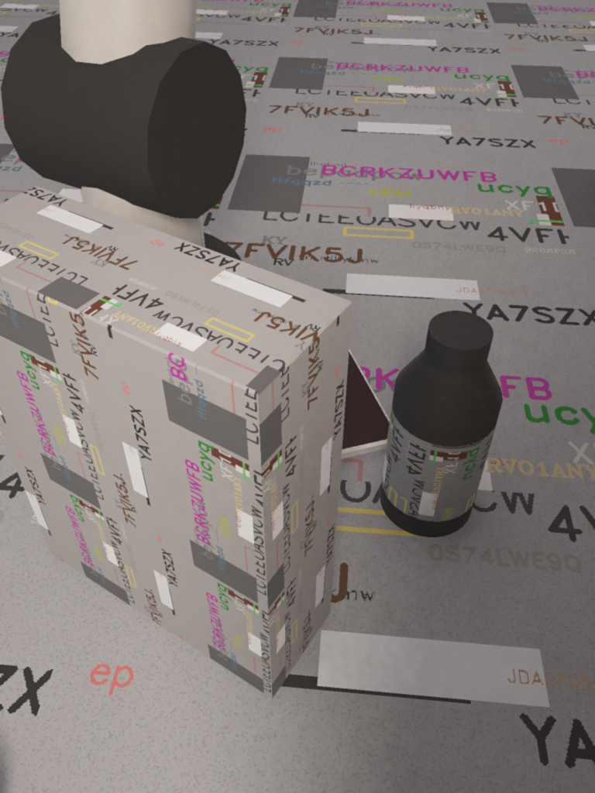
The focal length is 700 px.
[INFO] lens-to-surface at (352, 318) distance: 21.3 in.
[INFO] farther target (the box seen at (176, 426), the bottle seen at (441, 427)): The bottle.
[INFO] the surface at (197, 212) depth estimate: 17.9 in.
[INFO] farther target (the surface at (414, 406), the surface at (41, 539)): The surface at (41, 539).
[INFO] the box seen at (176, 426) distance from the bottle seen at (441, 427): 6.0 in.
